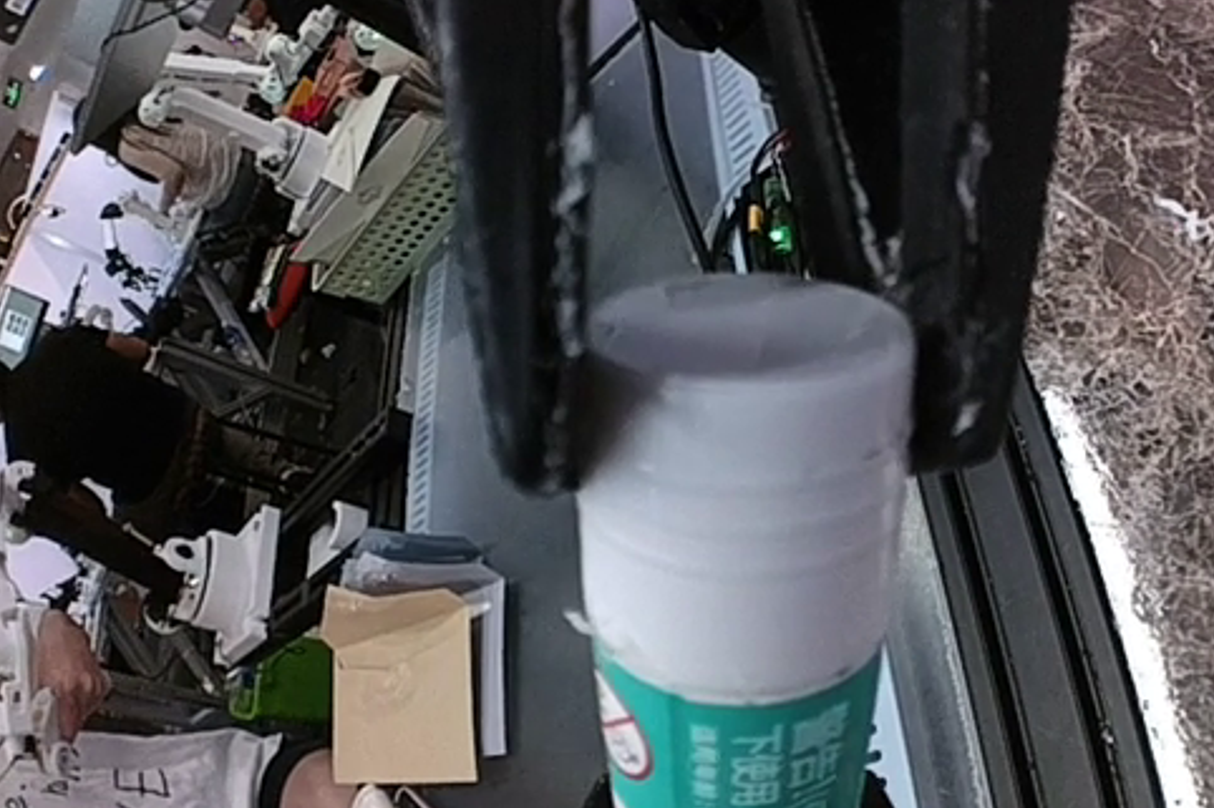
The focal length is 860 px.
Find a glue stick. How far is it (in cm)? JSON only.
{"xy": [741, 494], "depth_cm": 4.9}
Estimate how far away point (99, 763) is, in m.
0.67
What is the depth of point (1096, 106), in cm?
33.6
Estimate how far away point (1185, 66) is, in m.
0.31
